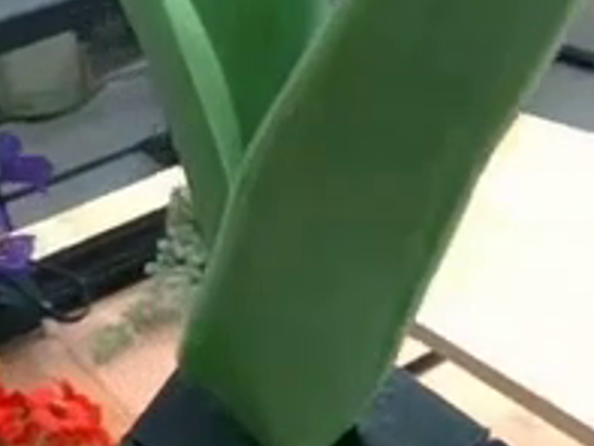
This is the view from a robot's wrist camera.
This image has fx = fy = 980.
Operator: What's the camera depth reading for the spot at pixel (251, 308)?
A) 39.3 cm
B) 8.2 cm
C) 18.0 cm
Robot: B
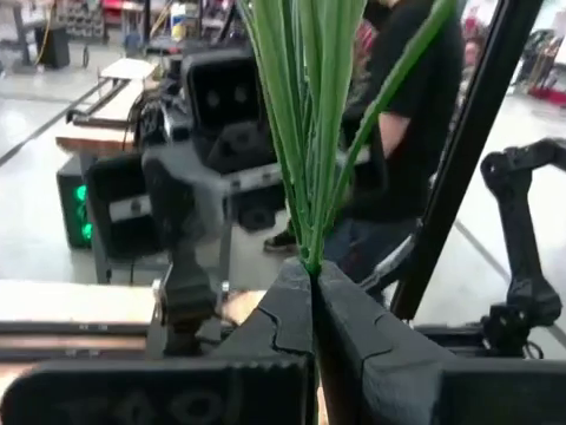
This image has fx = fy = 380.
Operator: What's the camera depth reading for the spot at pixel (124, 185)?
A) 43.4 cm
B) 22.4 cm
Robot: B
